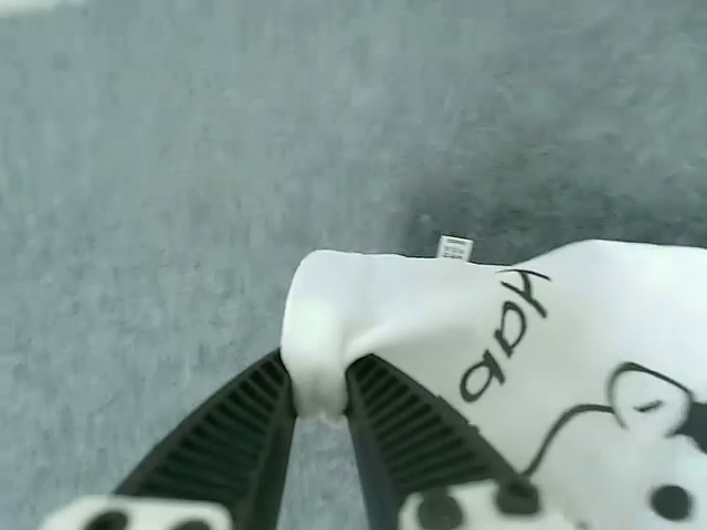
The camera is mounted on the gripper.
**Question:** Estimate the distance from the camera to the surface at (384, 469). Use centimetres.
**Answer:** About 8.8 centimetres

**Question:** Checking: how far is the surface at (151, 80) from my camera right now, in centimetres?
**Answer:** About 37.9 centimetres

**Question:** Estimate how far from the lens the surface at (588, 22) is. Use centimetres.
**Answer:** About 34.7 centimetres

